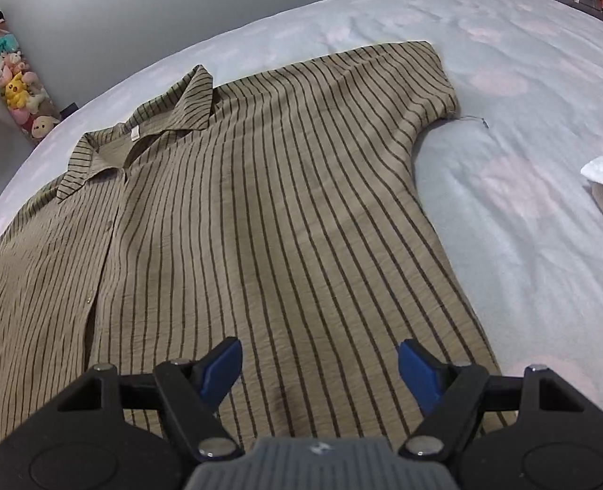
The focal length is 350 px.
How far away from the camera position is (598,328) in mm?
151

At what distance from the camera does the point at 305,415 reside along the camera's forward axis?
0.171 m

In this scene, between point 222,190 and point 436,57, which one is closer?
point 222,190

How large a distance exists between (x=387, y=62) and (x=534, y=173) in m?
0.261

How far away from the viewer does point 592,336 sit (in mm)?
150

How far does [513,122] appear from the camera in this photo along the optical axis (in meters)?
0.287

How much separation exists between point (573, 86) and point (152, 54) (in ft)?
6.144

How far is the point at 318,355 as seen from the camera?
19.6 cm

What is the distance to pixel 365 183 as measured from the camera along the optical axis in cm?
27.9

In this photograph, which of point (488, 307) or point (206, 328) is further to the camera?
point (206, 328)

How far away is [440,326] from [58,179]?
642mm

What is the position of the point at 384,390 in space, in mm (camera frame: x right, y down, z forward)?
(43, 76, 172)

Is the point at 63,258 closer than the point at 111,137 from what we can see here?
Yes

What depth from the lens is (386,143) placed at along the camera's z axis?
12.15 inches

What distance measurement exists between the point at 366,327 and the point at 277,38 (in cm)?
69.3

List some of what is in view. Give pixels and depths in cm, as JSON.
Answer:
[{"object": "striped shirt", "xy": [252, 207], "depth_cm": 30.7}]

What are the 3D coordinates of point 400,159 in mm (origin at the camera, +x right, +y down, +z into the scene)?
(80, -71, 278)

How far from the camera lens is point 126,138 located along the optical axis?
52.3 centimetres
